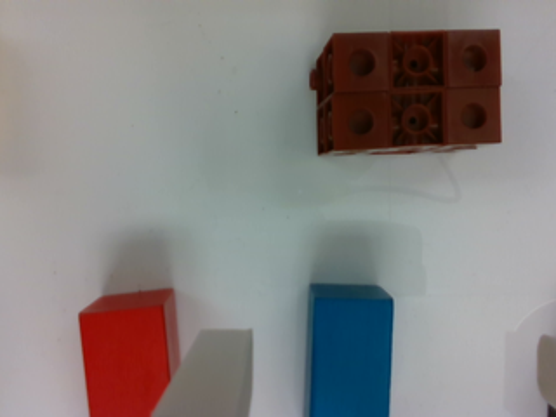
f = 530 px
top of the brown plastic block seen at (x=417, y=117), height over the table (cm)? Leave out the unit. 3.7
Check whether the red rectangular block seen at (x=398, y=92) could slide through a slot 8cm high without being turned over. yes
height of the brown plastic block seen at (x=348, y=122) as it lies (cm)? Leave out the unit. 3.8
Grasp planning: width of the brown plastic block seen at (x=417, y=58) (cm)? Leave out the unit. 1.7
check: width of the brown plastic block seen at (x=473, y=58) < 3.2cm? yes
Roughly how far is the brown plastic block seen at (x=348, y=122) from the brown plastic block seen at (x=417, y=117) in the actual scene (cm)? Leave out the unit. 2.4
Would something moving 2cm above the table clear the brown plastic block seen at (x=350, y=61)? no
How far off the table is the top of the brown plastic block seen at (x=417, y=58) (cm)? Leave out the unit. 3.7
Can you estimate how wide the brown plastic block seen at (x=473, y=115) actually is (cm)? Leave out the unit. 1.8
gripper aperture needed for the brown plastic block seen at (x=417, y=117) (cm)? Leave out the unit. 1.7
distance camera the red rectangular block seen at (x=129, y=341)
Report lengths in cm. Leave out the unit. 18.3
